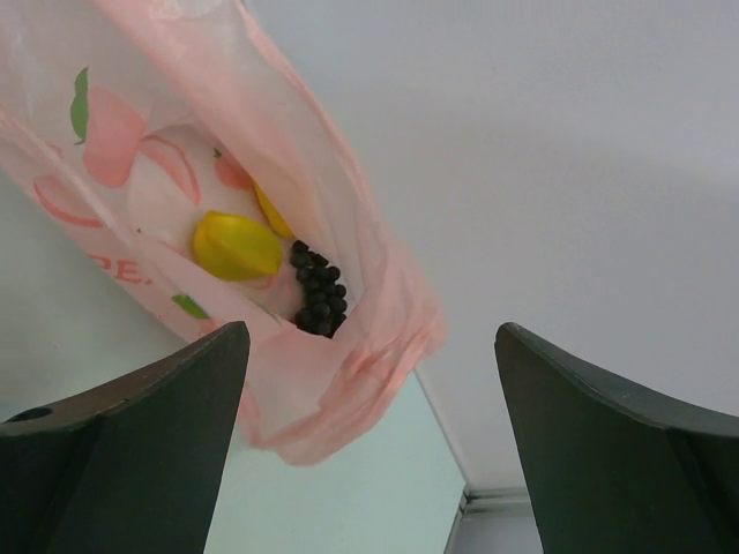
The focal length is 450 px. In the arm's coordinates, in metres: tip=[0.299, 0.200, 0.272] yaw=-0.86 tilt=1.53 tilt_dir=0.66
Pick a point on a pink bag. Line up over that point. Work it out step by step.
Pink bag: pixel (124, 95)
Going straight down, the gripper lands at: (37, 450)
Error right in the picture ~ -0.059 m, ignoring height (the point only appears right of the landing spot because of the viewpoint)
Error up in the picture ~ 0.244 m
Picture right, in the arm's axes = (cos(yaw), sin(yaw)) = (cos(-0.86), sin(-0.86)) = (0.652, -0.758)
Picture up, in the arm's axes = (-sin(yaw), cos(yaw)) = (0.758, 0.652)
Move = error right * picture right + error up * picture up = -0.059 * (0.652, -0.758) + 0.244 * (0.758, 0.652) = (0.146, 0.204) m
New position = tip + move = (0.299, 0.200) + (0.146, 0.204) = (0.445, 0.404) m
Length of the move = sqrt(0.146**2 + 0.204**2) = 0.251 m
Lined up to begin with (within 0.02 m)? 0.251 >= 0.02, so no
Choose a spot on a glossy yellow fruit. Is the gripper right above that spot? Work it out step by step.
Glossy yellow fruit: pixel (234, 248)
Going straight down, the gripper lands at: (37, 450)
Error right in the picture ~ 0.070 m
Error up in the picture ~ 0.180 m
Picture right, in the arm's axes = (cos(yaw), sin(yaw)) = (cos(-0.86), sin(-0.86)) = (0.652, -0.758)
Picture up, in the arm's axes = (-sin(yaw), cos(yaw)) = (0.758, 0.652)
Move = error right * picture right + error up * picture up = 0.070 * (0.652, -0.758) + 0.180 * (0.758, 0.652) = (0.182, 0.064) m
New position = tip + move = (0.299, 0.200) + (0.182, 0.064) = (0.481, 0.264) m
Length of the move = sqrt(0.182**2 + 0.064**2) = 0.193 m
Lined up (within 0.02 m)? 0.193 >= 0.02, so no
